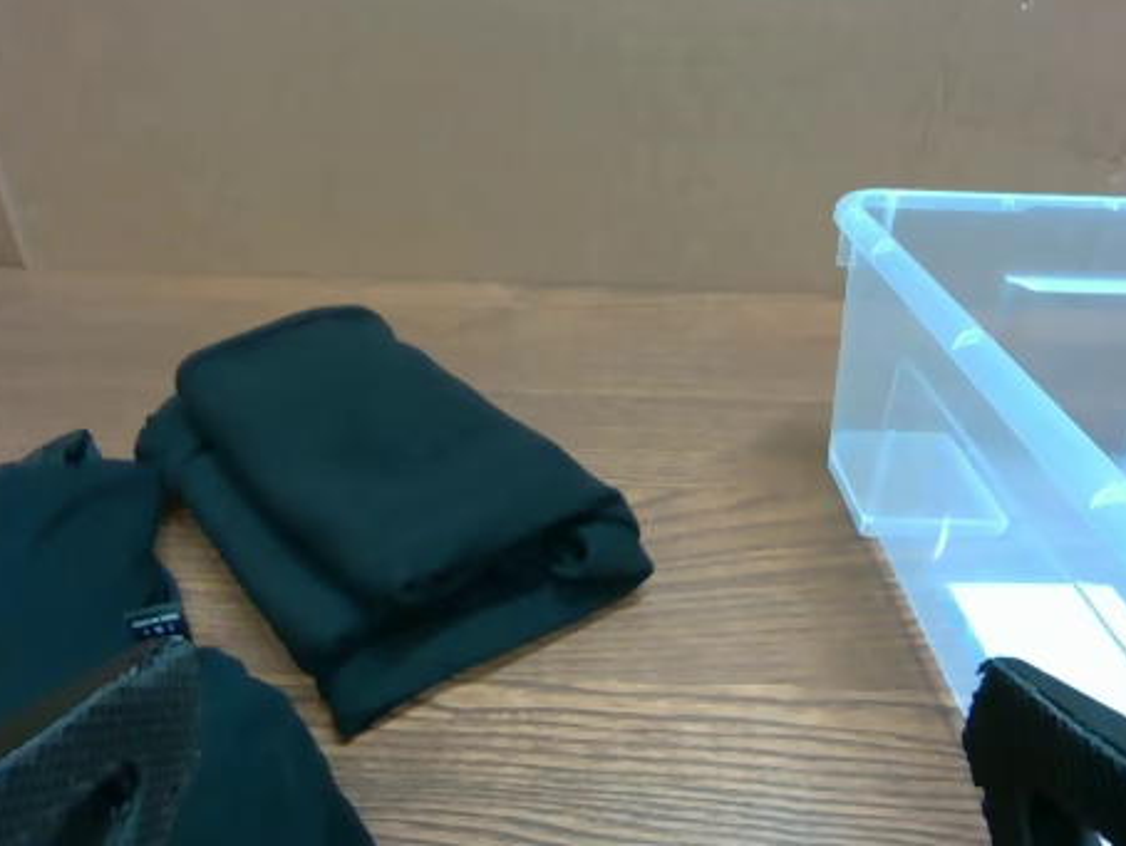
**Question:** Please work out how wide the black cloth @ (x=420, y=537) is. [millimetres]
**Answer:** 133 mm.

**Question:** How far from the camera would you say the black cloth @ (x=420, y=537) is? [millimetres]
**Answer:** 287 mm.

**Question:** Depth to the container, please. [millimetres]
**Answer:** 421 mm.

